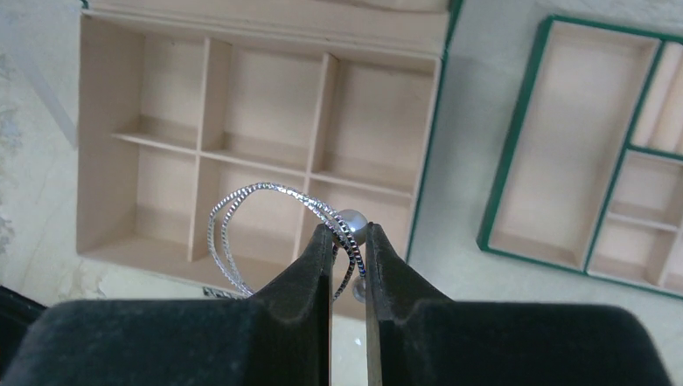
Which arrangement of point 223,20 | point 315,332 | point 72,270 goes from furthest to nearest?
1. point 72,270
2. point 223,20
3. point 315,332

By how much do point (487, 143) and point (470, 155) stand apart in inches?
0.55

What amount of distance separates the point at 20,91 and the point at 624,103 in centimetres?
46.4

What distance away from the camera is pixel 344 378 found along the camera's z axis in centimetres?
31.4

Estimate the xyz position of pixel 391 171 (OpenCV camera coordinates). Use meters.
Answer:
(0.036, -0.015, 0.273)

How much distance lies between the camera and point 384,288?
0.083 meters

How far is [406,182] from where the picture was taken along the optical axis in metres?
0.272

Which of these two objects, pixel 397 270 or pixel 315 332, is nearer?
pixel 315 332

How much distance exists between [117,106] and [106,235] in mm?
96

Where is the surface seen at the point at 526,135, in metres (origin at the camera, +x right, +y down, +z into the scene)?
(0.128, -0.039, 0.257)

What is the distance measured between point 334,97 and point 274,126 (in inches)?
1.97

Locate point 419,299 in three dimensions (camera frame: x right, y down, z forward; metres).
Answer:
(0.016, 0.022, 0.078)

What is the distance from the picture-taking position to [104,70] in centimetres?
26.0

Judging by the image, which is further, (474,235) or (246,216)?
(246,216)

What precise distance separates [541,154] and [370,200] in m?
0.124

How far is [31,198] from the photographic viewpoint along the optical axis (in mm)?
341

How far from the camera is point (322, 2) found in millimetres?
210

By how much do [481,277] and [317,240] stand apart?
198 millimetres

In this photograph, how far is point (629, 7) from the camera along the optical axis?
23.3cm

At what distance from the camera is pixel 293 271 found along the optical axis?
9.6 centimetres

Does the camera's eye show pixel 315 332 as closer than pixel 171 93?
Yes

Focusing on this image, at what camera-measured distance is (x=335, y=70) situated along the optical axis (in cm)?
25.6

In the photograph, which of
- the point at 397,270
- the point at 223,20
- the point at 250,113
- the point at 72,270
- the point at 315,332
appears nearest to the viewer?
the point at 315,332
